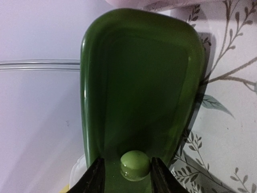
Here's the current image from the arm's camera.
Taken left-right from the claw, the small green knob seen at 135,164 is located 0.005 m to the right.
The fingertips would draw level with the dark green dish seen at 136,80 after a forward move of 0.008 m.
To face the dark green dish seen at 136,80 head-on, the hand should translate 0.005 m to the right and 0.062 m up.
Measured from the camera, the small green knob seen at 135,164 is 0.081 m away.
